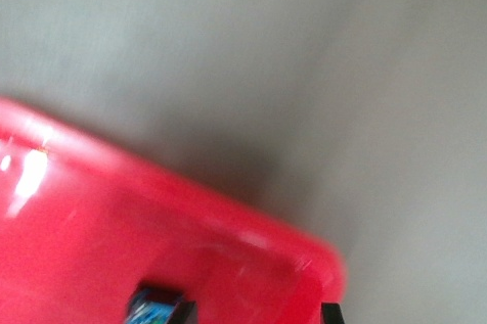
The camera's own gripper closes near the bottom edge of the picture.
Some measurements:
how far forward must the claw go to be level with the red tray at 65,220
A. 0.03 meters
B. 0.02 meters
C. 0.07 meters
C
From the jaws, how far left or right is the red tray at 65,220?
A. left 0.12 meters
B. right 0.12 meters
A
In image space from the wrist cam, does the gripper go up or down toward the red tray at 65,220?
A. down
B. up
B
